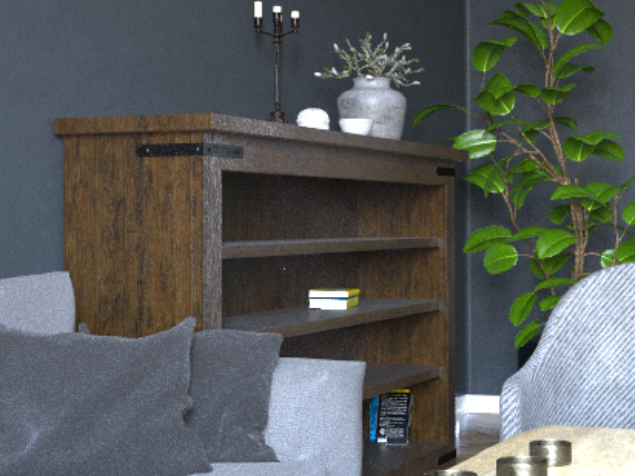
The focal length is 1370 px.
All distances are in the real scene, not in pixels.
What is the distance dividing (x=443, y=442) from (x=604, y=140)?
134cm

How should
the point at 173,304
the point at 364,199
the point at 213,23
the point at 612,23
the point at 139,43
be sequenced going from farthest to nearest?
the point at 612,23 → the point at 364,199 → the point at 213,23 → the point at 139,43 → the point at 173,304

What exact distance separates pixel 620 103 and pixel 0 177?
139 inches

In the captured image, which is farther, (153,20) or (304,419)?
(153,20)

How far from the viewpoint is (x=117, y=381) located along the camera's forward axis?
2628mm

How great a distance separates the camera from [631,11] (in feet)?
20.1

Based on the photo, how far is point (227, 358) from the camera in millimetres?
2919

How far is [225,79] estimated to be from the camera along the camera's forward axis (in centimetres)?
436

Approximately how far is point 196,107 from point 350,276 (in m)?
1.19

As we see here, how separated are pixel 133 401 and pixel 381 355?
2586 mm

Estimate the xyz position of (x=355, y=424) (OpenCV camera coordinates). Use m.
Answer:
(0.08, 0.41, 3.02)

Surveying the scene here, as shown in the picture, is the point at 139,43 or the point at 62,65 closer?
the point at 62,65

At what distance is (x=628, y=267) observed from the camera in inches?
120

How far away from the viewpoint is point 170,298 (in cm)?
344

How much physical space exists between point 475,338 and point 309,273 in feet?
6.10

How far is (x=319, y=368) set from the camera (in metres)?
3.00

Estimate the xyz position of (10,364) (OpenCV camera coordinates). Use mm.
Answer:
(-558, 230, 2584)

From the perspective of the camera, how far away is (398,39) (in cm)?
568

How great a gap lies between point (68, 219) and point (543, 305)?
2130mm

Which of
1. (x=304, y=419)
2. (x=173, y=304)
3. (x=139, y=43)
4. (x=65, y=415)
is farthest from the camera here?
(x=139, y=43)

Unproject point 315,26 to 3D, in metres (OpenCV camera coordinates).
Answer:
(-0.01, -0.76, 4.95)

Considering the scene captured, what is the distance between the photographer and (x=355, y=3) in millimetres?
5276

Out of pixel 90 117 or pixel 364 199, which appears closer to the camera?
pixel 90 117
